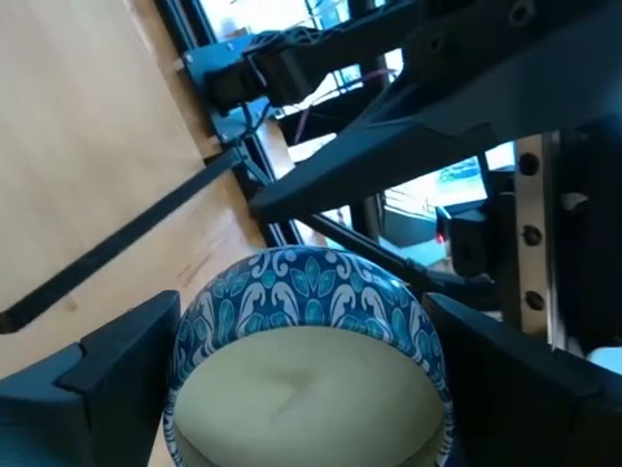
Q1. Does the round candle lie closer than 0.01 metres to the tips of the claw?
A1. No

